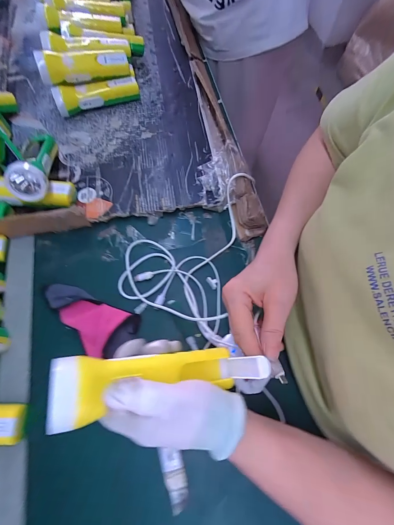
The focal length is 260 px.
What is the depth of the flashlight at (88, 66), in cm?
49.3
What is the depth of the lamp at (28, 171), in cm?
42.7
